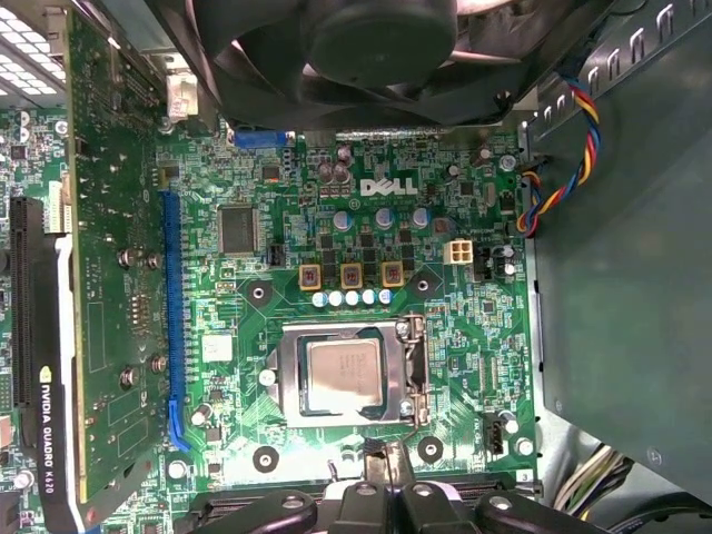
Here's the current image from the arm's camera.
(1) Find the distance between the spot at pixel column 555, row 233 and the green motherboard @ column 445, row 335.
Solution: approximately 6.7 cm
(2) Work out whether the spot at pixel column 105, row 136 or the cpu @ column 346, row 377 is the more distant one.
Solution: the cpu @ column 346, row 377
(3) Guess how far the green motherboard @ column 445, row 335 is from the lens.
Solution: approximately 20.4 cm
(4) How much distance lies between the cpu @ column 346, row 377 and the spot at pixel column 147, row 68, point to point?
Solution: approximately 15.1 cm
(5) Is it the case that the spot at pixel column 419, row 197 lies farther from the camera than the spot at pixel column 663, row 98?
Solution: yep
